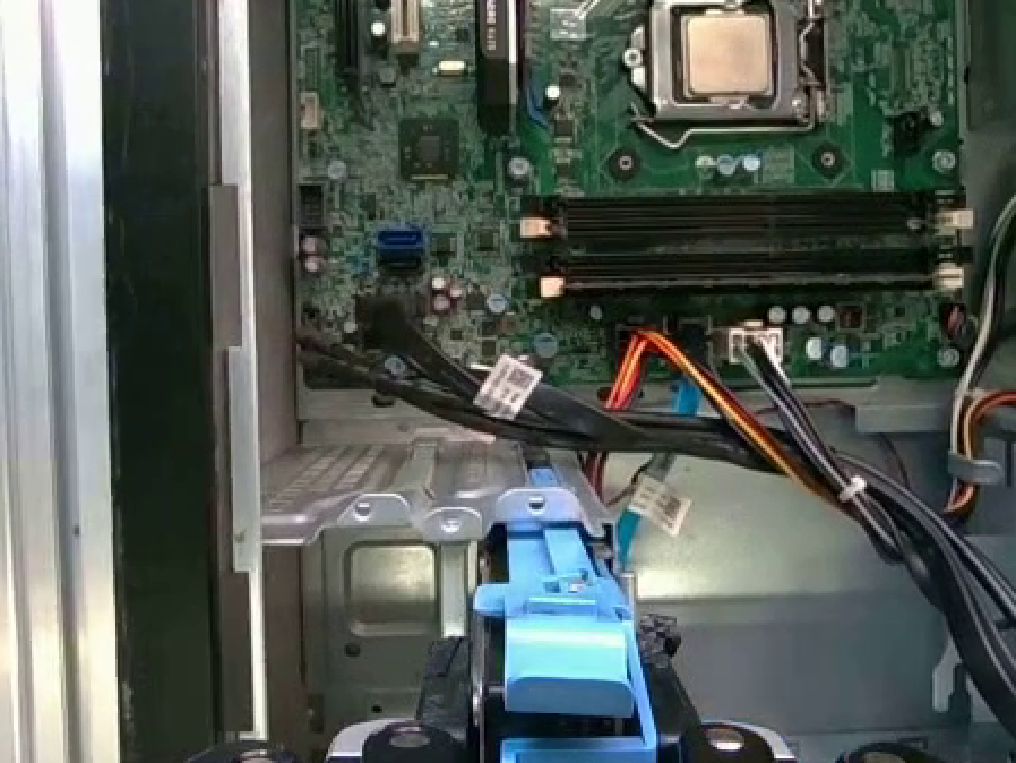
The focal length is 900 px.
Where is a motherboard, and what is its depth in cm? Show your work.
Location: (627, 19)
Edge pixels: (297, 79), (958, 73)
Size in pixels = √((958 − 297)² + (79 − 73)²) = 661 px
Actual size ≈ 24.3 cm
Distance from the camera = focal length × actual size / size in pixels = 900 × 24.3 / 661 = 33.1 cm
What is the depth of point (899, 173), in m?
0.328
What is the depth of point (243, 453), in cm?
17.6
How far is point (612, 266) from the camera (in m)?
0.318
